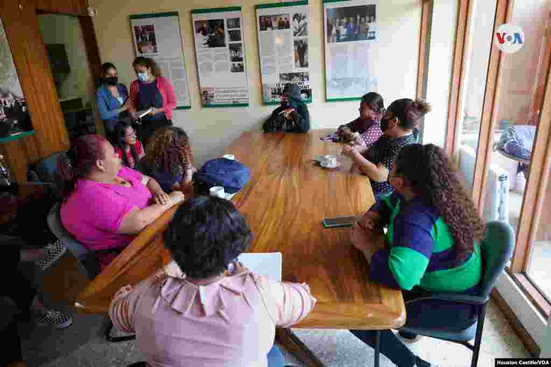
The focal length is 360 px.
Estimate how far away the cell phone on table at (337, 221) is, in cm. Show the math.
Endpoints: (321, 222), (356, 220)
Actual size ≈ 14.4 cm
Size in pixels = √((356 − 321)² + (222 − 220)²) = 35 px
Distance = focal length × actual size / size in pixels = 360 × 14.4 / 35 = 148.1 cm
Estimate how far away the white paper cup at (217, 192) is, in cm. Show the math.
Endpoints: (209, 190), (226, 195)
Actual size ≈ 9.0 cm
Size in pixels = √((226 − 209)² + (195 − 190)²) = 18 px
Distance = focal length × actual size / size in pixels = 360 × 9.0 / 18 = 180.0 cm
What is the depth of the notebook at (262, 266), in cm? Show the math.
Endpoints: (238, 260), (282, 260)
Actual size ≈ 15.0 cm
Size in pixels = 282 − 238 = 44 px
Distance = focal length × actual size / size in pixels = 360 × 15.0 / 44 = 122.7 cm
